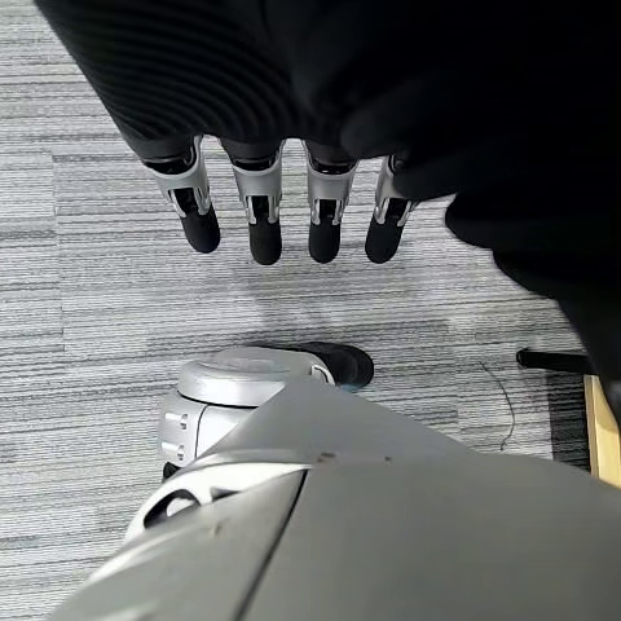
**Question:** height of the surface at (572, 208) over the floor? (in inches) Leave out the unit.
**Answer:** 19.8

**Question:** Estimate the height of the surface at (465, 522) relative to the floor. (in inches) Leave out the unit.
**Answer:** 18.7

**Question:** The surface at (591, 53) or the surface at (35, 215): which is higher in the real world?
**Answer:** surface at (591, 53)

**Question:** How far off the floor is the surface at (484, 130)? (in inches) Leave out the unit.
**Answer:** 19.8

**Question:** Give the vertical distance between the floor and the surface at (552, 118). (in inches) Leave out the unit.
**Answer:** 20.1

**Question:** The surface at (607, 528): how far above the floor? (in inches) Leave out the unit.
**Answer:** 18.9

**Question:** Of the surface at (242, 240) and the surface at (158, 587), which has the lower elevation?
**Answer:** surface at (242, 240)

